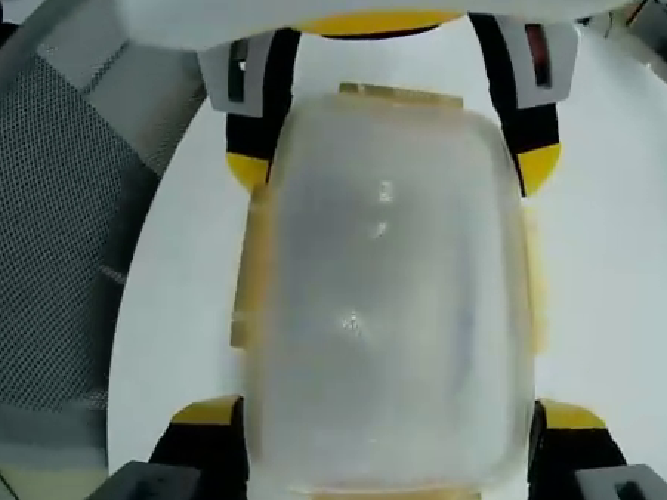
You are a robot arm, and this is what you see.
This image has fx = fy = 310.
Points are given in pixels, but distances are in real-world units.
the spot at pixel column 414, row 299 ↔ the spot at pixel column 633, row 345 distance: 0.219 meters.
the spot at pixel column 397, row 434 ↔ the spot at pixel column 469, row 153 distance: 0.134 meters.
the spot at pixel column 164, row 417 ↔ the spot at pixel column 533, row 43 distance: 0.255 meters.
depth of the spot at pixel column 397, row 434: 0.107 meters.
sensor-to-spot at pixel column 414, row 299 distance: 0.124 meters.
